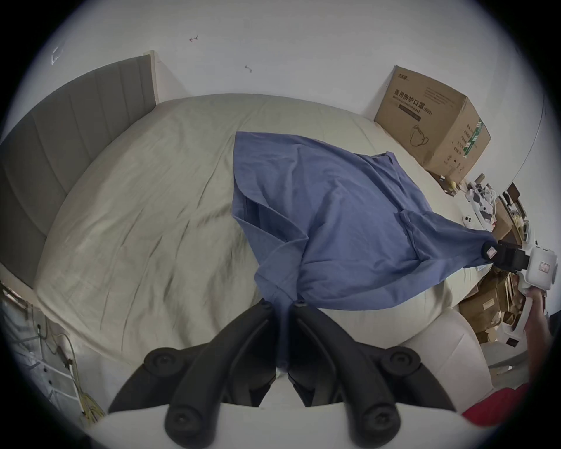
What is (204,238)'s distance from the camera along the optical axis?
23.3 cm

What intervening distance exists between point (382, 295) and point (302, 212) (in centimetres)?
18.5

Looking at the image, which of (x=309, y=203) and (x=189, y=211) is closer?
(x=189, y=211)

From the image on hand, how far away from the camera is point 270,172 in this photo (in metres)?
0.332

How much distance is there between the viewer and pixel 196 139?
395mm

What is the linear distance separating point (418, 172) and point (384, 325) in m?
0.706

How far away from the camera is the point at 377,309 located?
20.8 cm

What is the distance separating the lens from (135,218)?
0.748 ft

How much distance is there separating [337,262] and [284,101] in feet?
2.890

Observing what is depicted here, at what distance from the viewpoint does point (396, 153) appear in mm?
610

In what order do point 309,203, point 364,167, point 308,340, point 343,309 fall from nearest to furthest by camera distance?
1. point 308,340
2. point 343,309
3. point 309,203
4. point 364,167

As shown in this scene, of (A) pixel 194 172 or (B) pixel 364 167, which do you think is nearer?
(A) pixel 194 172

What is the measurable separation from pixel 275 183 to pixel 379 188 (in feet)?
0.876

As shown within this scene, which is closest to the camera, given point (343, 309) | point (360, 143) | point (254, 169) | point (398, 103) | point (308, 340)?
point (308, 340)

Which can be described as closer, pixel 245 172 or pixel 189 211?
pixel 189 211

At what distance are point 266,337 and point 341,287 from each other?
0.164 metres

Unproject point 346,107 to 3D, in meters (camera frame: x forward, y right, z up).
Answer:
(0.908, 0.456, 0.821)

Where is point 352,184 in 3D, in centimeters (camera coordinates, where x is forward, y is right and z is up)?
(35.0, 16.4, 9.2)

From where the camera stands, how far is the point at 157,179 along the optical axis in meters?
0.289

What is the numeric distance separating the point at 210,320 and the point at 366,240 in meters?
0.272

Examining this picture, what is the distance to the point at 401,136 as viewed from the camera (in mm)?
748

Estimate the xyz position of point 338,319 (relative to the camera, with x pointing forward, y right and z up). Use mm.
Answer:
(196, 79, -129)

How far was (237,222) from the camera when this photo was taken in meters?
0.258
